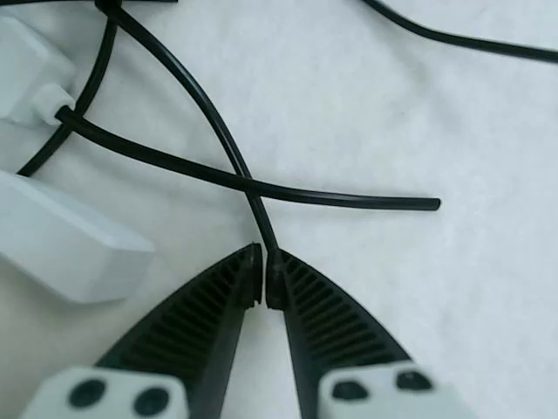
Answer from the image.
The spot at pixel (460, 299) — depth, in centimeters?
13.9 centimeters
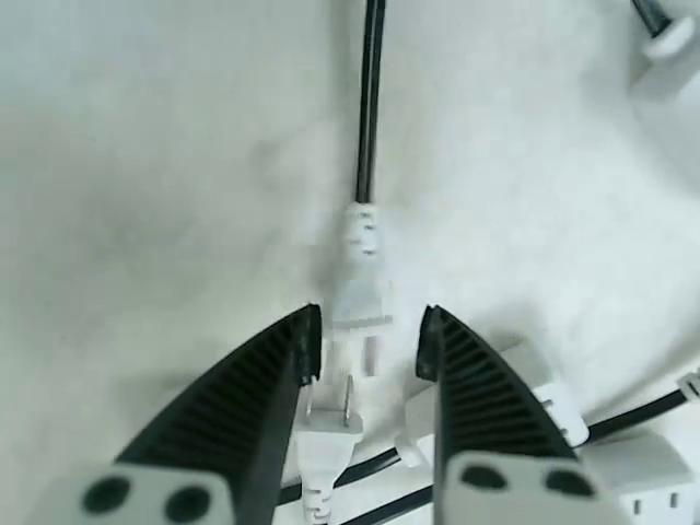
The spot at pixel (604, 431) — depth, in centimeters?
17.3 centimeters
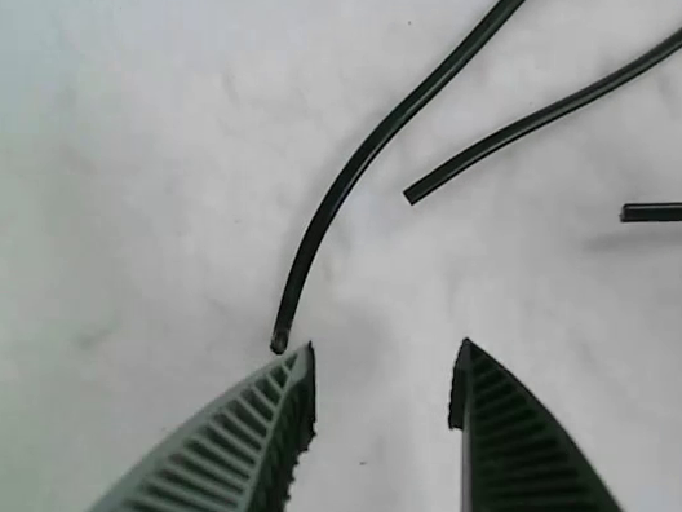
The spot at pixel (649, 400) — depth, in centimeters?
13.3 centimeters
